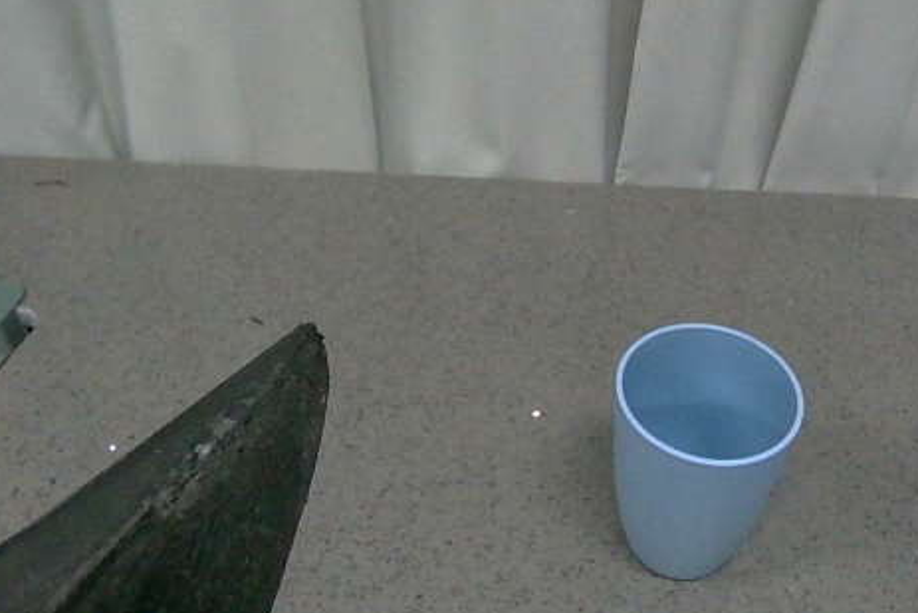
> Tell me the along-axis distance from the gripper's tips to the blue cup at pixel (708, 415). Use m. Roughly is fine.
Roughly 0.21 m.
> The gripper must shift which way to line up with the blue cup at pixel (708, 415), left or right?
Right.
